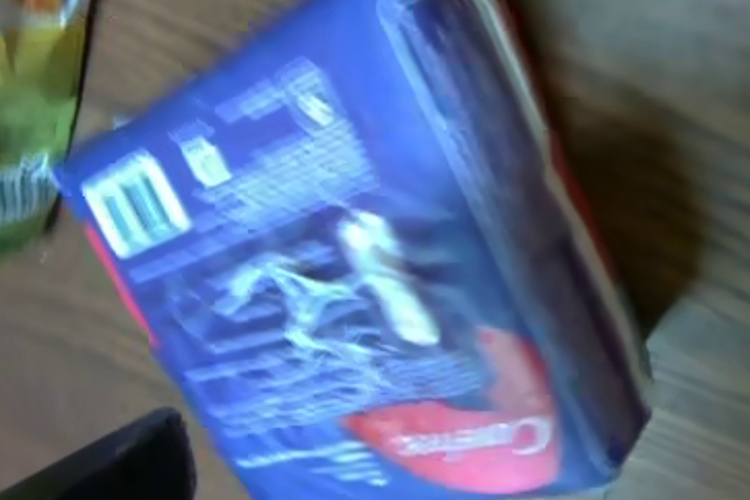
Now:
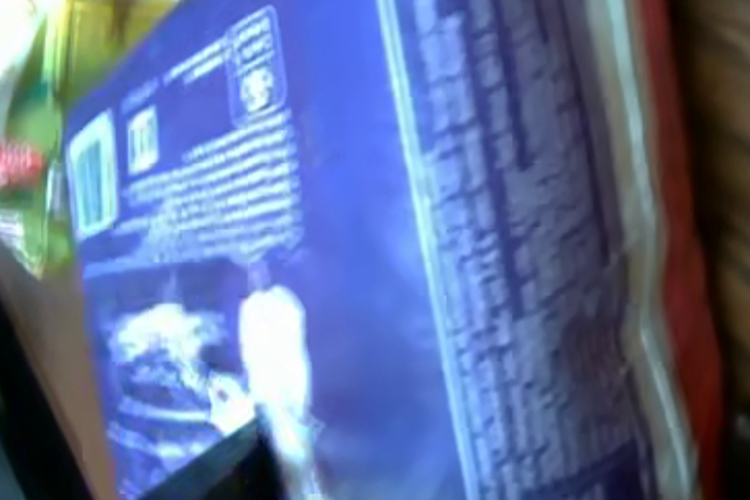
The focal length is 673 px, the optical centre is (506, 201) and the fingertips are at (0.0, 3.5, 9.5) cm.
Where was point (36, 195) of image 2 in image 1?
out of view
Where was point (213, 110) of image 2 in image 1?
[277, 128]
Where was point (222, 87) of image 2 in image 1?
[284, 114]
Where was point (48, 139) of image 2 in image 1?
out of view
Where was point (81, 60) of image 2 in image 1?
out of view
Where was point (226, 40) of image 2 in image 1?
[278, 86]
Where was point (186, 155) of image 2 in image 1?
[260, 161]
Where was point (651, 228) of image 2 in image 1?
[541, 129]
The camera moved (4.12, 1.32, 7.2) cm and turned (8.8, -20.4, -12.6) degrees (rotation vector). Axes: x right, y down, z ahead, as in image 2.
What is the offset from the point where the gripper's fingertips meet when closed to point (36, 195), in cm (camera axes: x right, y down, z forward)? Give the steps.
Same point in image 1: out of view, so can't triangulate
Depth by eye ≈ 20.4 cm
Right of the camera ≈ -14.4 cm
Down from the camera ≈ -0.2 cm
From the fingertips = (right, down, depth) − fingertips = (-14.4, -0.2, 20.4) − (0.0, 3.5, 9.5) = (-14.4, -3.7, 10.9) cm
Is that point where the fingertips would close? no
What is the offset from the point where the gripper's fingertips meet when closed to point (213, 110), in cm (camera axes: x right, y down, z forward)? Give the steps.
Same point in image 1: (277, 128)
Lens distortion: small
Corrected for the turn = (277, 128) rotated by (-8.8, 20.4, 12.6) degrees = (533, 213)
Disparity in x = 533 − 213 = 320 px
Pixels from centre = 533 − 506 = 27 px
Depth = (focal length × move right − pixels from centre × move ahead) ÷ disparity = (673 × 4.12 − 27 × 7.2) ÷ 320 = (2772.76 − 194.4) ÷ 320 = 2578.36 ÷ 320 = 8.1 cm
Right of the camera = (x − centre x) × depth ÷ focal length = (213 − 506) × 8.1 ÷ 673 = -3.5 cm
Down from the camera = (y − centre y) × depth ÷ focal length = (110 − 201) × 8.1 ÷ 673 = -1.1 cm
From the fingertips = (right, down, depth) − fingertips = (-3.5, -1.1, 8.1) − (0.0, 3.5, 9.5) = (-3.5, -4.6, -1.4) cm
Is that point where the fingertips would close? no
